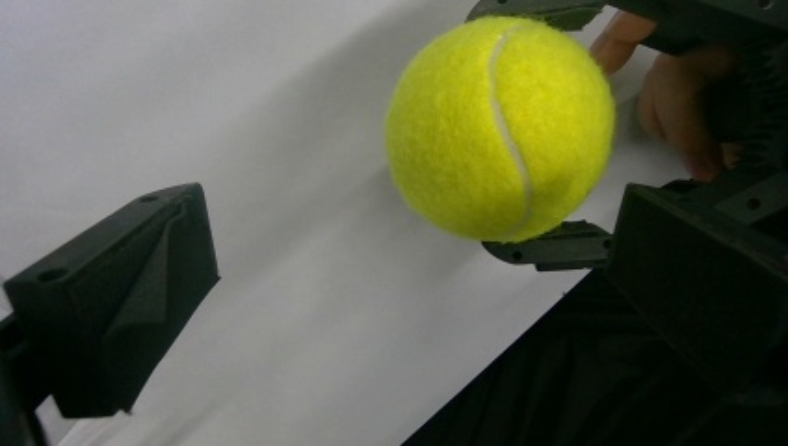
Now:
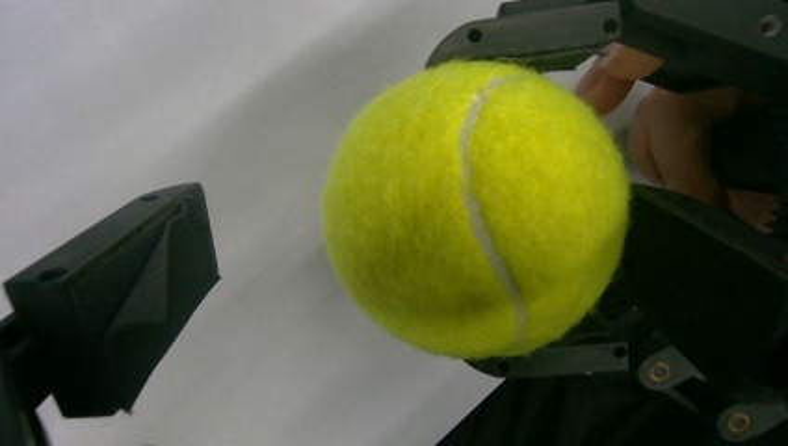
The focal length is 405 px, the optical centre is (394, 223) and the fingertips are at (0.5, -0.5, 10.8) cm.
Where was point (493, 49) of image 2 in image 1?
[515, 8]
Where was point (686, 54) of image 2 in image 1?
[670, 15]
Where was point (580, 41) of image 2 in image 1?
[581, 2]
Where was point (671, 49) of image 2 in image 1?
[658, 11]
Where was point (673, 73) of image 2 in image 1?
[666, 36]
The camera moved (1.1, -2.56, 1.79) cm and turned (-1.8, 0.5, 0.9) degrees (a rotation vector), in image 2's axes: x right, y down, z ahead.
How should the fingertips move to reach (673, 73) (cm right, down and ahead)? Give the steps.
Same point in image 1: (666, 36)
Lens distortion: small
With the camera's turn undone = (666, 36) rotated by (1.8, -0.5, -0.9) degrees = (662, 17)
Shift in y = 17 − 73 = -56 px
Pixels from centre = 17 − 223 = -206 px
Depth = (focal length × move down − pixels from centre × move ahead) / shift = (405 × (-2.56) − (-206) × 1.79) / (-56) = (-1036.8 − (-368.74)) / (-56) = -668.06 / (-56) = 11.9 cm
Right of the camera = (x − centre x) × depth / focal length = (673 − 394) × 11.9 / 405 = 8.2 cm
Down from the camera = (y − centre y) × depth / focal length = (73 − 223) × 11.9 / 405 = -4.4 cm
From the fingertips = (right, down, depth) − fingertips = (8.2, -4.4, 11.9) − (0.5, -0.5, 10.8) = (7.7, -3.9, 1.1) cm
Between the fingers? no
